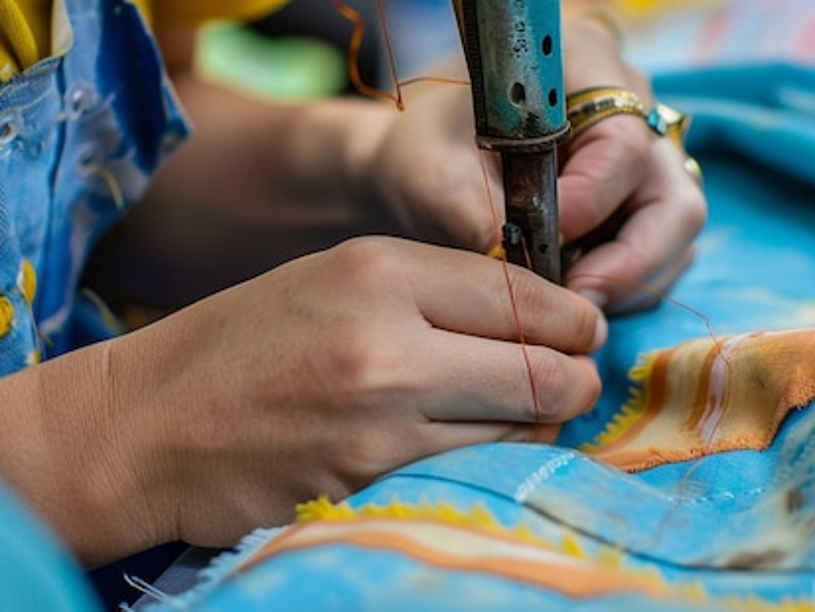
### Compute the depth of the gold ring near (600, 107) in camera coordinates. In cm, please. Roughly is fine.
The depth is 53 cm.

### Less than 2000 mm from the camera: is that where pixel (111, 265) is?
Yes

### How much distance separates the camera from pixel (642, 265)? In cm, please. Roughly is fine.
About 52 cm from the camera.

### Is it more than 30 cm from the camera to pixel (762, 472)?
Yes

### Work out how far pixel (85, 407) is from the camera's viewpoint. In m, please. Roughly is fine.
It's 0.45 m away.

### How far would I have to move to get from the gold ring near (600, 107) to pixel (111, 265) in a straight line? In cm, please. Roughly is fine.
It comes to 19 cm.

